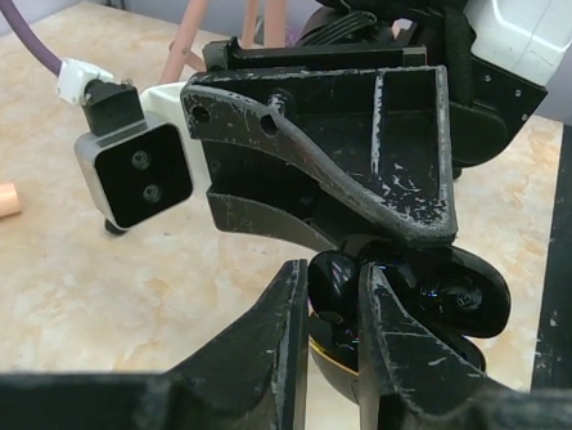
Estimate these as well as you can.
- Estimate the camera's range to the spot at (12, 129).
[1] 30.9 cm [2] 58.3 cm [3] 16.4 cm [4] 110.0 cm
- 2
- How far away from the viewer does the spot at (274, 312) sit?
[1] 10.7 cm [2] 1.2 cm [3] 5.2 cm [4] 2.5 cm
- 1
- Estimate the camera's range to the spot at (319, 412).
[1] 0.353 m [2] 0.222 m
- 1
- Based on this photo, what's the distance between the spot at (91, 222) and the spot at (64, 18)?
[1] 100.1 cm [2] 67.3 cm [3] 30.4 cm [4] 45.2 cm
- 4
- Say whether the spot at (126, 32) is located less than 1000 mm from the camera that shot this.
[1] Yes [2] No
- 1
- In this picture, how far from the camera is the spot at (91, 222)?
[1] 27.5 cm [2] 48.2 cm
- 2
